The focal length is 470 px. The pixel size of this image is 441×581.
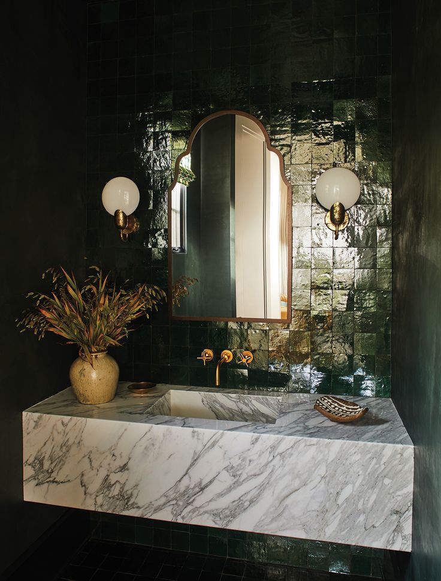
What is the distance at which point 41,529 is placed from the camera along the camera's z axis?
7.24 feet

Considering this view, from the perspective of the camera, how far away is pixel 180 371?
2.54 metres

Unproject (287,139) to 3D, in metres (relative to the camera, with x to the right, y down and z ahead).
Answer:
(0.33, -0.75, 2.36)

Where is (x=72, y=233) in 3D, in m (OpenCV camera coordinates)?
(-0.79, -0.30, 2.52)

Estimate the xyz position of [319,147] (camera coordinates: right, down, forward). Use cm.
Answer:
(48, -70, 233)

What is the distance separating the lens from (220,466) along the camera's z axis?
192 cm

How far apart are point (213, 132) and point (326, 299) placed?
1.03m

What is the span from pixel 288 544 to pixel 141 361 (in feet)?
3.92

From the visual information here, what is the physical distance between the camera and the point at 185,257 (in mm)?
2502

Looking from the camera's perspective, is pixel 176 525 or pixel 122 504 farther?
pixel 176 525

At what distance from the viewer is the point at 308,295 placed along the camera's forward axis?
236 cm

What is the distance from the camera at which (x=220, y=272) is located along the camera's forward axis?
2.44 metres

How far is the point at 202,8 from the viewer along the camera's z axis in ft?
8.05

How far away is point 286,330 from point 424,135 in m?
1.15

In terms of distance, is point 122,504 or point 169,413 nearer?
point 122,504

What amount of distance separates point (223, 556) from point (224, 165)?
2002mm

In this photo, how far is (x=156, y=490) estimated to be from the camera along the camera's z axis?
6.50ft

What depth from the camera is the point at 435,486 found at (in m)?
1.35

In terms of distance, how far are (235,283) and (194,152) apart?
714 mm

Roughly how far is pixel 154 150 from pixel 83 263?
2.40ft
